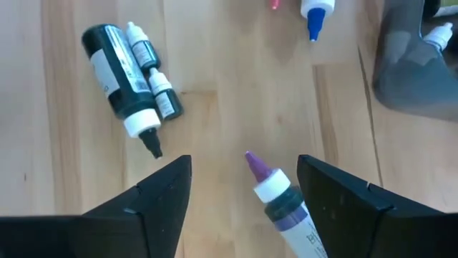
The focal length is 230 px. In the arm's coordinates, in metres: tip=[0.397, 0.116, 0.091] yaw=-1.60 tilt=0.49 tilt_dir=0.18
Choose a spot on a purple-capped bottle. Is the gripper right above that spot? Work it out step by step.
Purple-capped bottle: pixel (287, 211)
Where the gripper would land: (252, 163)
Error right in the picture ≈ 0.026 m
Error up in the picture ≈ -0.035 m
Picture right, in the arm's axes = (cos(yaw), sin(yaw)) = (cos(-1.60), sin(-1.60)) = (-0.029, -1.000)
Picture up, in the arm's axes = (-sin(yaw), cos(yaw)) = (1.000, -0.029)
Move = error right * picture right + error up * picture up = 0.026 * (-0.029, -1.000) + (-0.035) * (1.000, -0.029) = (-0.036, -0.025) m
New position = tip + move = (0.397, 0.116) + (-0.036, -0.025) = (0.361, 0.091) m
Distance to move = sqrt((-0.036)^2 + (-0.025)^2) = 0.044 m
Lined up (within 0.02 m)? 0.044 >= 0.02, so no
